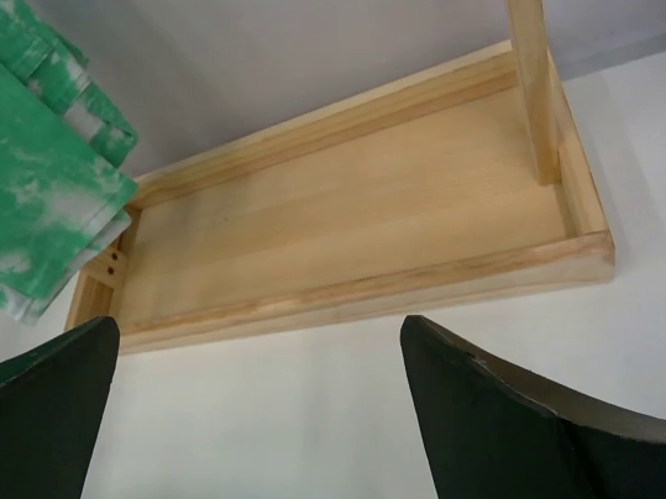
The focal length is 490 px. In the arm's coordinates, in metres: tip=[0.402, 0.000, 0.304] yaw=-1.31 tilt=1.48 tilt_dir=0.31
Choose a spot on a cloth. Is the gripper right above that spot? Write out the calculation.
Cloth: at (0, 143)
Spot straight below the gripper: (456, 476)
Gap right in the picture: about -0.245 m
Gap up in the picture: about 0.225 m
Picture right, in the arm's axes = (cos(yaw), sin(yaw)) = (cos(-1.31), sin(-1.31)) = (0.258, -0.966)
Picture up, in the arm's axes = (-sin(yaw), cos(yaw)) = (0.966, 0.258)
Move = gap right * picture right + gap up * picture up = -0.245 * (0.258, -0.966) + 0.225 * (0.966, 0.258) = (0.154, 0.295) m
New position = tip + move = (0.402, 0.000) + (0.154, 0.295) = (0.556, 0.295) m
Length of the move = sqrt(0.154^2 + 0.295^2) = 0.333 m
Lined up (within 0.02 m)? 0.333 >= 0.02, so no
